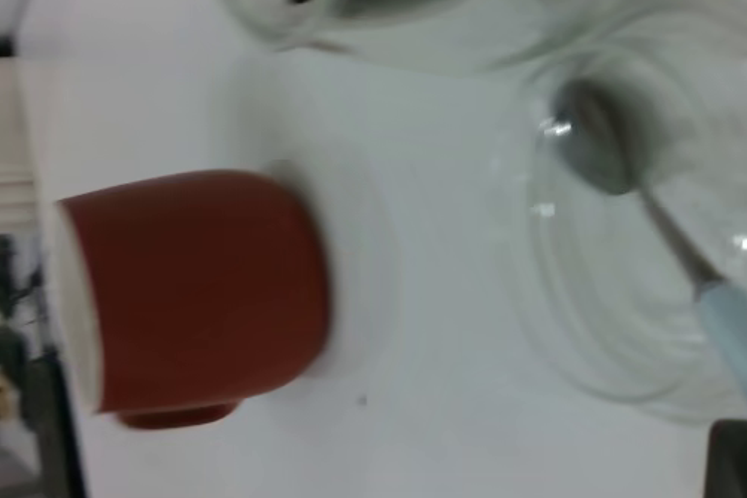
From the viewpoint of this photo, the red cup is 323 mm away.
The Euclidean distance from the red cup seen at x=196, y=291 to the cup lid seen at x=686, y=215 measures 192 mm.
Measured from the camera, the cup lid is 195 mm away.
The true width of the red cup is 112 mm.
